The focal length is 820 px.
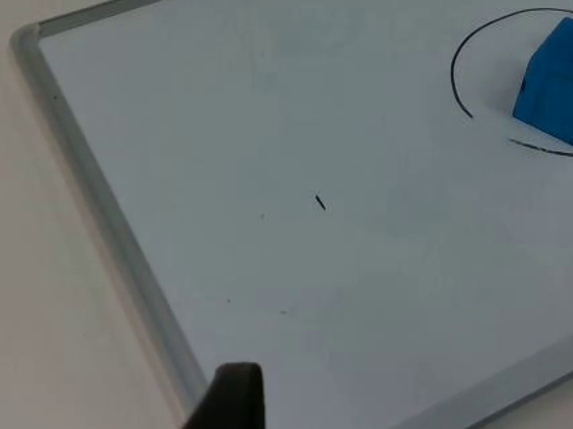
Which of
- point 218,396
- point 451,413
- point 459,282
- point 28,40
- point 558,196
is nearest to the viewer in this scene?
point 218,396

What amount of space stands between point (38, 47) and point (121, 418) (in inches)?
11.52

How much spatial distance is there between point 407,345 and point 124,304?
0.499 ft

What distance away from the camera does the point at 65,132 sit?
1.725 feet

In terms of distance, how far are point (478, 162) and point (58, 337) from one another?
26.5cm

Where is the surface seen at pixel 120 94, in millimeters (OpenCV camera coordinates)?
(-111, -80, 547)

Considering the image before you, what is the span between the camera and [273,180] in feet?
1.63

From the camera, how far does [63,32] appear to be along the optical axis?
0.59 m

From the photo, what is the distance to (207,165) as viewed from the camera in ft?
1.66

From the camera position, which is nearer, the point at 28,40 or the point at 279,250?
the point at 279,250

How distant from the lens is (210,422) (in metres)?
0.10

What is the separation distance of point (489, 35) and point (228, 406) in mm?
521

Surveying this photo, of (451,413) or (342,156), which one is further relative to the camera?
(342,156)

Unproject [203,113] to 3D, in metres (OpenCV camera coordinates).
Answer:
(-0.054, -0.066, 0.534)

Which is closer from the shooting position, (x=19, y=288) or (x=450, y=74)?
(x=19, y=288)

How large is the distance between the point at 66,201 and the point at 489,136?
26.3 centimetres

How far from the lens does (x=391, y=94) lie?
1.782 ft

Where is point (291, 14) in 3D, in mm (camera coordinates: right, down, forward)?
(4, -146, 596)

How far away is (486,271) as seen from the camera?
456 millimetres

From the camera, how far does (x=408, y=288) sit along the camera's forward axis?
0.45 meters

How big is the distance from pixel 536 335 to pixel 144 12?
357 mm

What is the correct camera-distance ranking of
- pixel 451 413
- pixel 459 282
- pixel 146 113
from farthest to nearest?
pixel 146 113 > pixel 459 282 > pixel 451 413

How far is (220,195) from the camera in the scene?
1.611 feet
